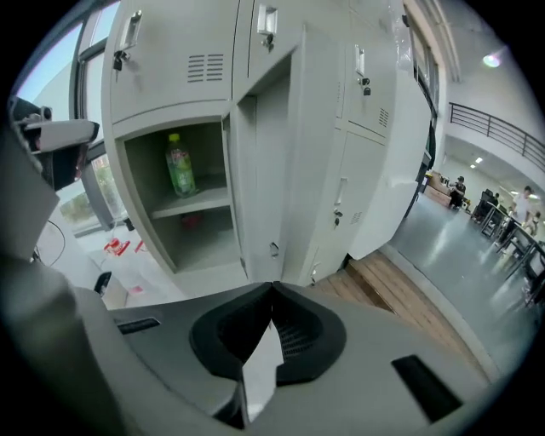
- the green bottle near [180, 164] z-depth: 31 cm
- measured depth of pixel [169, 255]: 36 cm
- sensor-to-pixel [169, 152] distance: 29 cm
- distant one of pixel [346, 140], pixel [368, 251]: pixel [368, 251]
